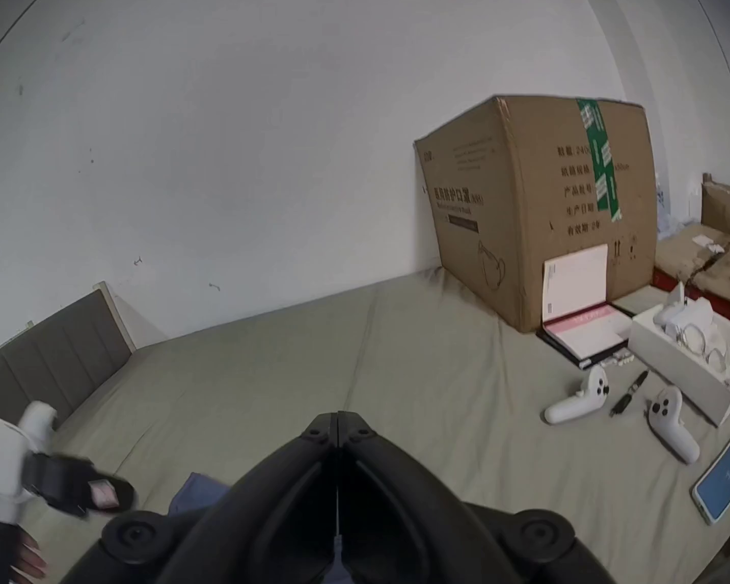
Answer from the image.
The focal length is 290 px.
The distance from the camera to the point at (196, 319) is 113 centimetres.
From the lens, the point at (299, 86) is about 88 centimetres away.
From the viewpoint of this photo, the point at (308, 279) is 113 centimetres away.
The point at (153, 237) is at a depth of 99 centimetres.
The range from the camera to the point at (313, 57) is 85 centimetres.
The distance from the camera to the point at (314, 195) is 103 centimetres.
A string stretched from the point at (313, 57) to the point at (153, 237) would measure 98 centimetres.
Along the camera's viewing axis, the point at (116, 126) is 80 centimetres out.
